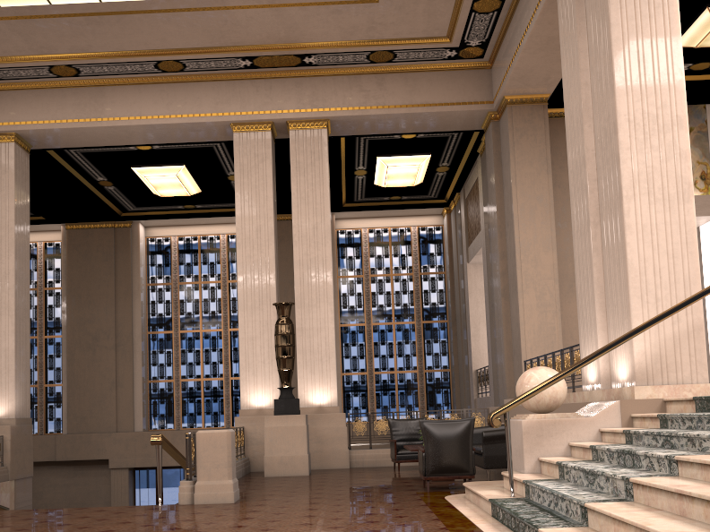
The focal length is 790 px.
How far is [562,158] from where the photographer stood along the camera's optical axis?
1476cm

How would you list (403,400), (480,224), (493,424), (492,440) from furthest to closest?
(403,400) → (480,224) → (492,440) → (493,424)

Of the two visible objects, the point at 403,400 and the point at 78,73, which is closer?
the point at 78,73

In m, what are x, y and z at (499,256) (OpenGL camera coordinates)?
(2.61, 0.16, -14.41)

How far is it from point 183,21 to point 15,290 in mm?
5665

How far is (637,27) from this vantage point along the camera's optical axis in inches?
326

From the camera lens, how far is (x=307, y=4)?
12.7 m

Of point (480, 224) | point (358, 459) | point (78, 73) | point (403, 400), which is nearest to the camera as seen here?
point (358, 459)

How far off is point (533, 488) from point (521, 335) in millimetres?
7174

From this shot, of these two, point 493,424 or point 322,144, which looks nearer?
point 493,424

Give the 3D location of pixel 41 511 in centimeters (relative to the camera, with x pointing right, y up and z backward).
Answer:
(-339, -265, -822)

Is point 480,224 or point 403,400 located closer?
point 480,224

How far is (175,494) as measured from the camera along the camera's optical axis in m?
20.2

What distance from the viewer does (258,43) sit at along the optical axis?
548 inches

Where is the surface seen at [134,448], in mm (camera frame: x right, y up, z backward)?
(-5712, -4701, -19904)

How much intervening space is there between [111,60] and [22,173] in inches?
114

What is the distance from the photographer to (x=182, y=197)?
20.0 meters

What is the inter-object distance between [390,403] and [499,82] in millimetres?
9917

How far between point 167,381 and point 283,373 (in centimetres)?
955

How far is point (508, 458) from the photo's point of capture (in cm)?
687

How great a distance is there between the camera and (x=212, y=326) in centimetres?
2150

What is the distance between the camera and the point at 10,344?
1404 centimetres

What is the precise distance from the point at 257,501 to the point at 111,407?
514 inches
